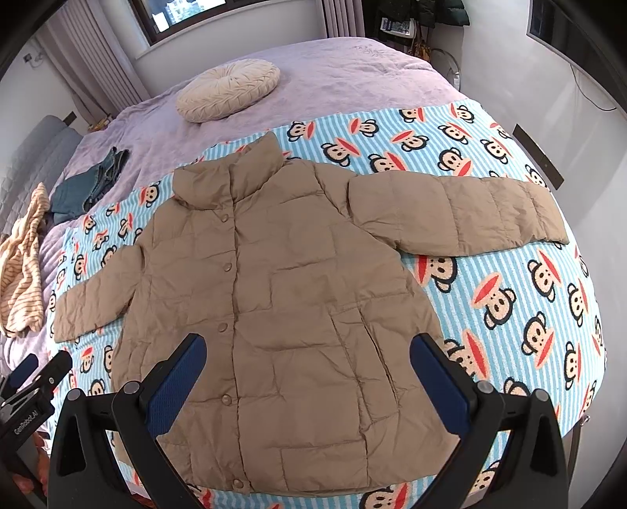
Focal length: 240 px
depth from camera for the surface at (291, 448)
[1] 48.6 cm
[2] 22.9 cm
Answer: [2]
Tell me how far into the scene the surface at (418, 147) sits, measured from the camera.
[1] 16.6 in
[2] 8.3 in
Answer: [1]
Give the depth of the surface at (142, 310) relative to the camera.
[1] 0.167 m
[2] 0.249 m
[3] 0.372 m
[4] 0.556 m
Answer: [3]
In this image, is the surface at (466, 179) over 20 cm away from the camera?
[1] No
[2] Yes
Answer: [2]
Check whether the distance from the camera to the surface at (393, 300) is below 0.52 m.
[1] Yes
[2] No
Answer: [1]
